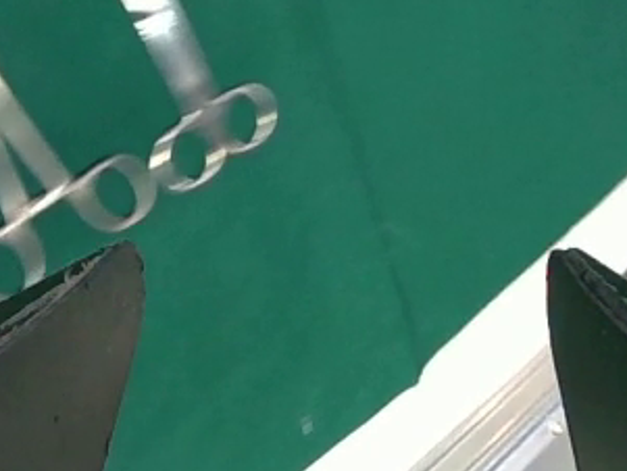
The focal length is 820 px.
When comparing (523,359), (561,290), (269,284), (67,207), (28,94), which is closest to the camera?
(561,290)

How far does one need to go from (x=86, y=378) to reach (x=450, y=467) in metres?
0.424

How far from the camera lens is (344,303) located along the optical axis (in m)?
0.400

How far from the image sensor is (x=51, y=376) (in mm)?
111

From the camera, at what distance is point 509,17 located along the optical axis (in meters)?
0.406

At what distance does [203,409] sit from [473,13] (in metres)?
0.223

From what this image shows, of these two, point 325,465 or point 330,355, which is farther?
point 325,465

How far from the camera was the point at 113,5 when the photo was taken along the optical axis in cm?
28.1

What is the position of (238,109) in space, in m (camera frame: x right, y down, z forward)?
(-0.030, -0.050, 0.326)

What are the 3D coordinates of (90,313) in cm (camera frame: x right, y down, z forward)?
(-3.3, 1.1, 12.5)

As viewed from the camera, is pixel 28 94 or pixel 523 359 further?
pixel 523 359

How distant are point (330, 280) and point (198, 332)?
2.73 inches

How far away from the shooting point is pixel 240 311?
14.29 inches

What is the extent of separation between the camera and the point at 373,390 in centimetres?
43.6

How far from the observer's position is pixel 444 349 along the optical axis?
0.466 meters

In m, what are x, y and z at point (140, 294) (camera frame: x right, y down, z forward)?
(-0.032, 0.011, 0.157)

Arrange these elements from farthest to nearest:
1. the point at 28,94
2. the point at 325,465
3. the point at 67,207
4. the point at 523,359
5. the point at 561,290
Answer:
the point at 523,359 > the point at 325,465 > the point at 67,207 > the point at 28,94 > the point at 561,290

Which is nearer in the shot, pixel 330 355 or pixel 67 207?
pixel 67 207

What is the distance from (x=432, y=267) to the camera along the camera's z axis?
0.433 metres

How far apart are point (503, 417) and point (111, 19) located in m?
0.368

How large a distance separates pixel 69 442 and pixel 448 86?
0.311 metres

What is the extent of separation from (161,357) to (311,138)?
110 millimetres

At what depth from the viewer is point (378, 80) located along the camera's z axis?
0.366m
